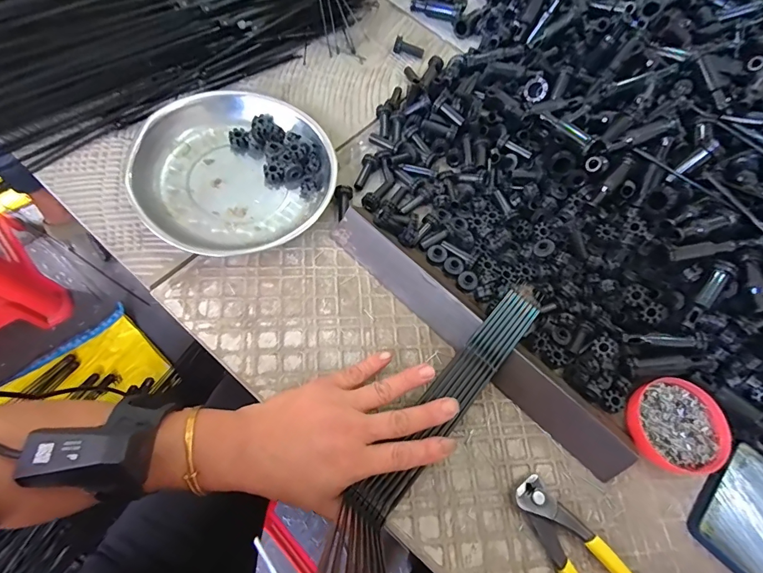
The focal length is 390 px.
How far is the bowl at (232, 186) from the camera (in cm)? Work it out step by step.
Endpoints: (123, 173), (337, 173)
Real span: about 21.0 cm
Span in the image = 337 - 123 = 214 px
Depth = focal length * real span / span in the image = 390 * 21.0 / 214 = 38.3 cm
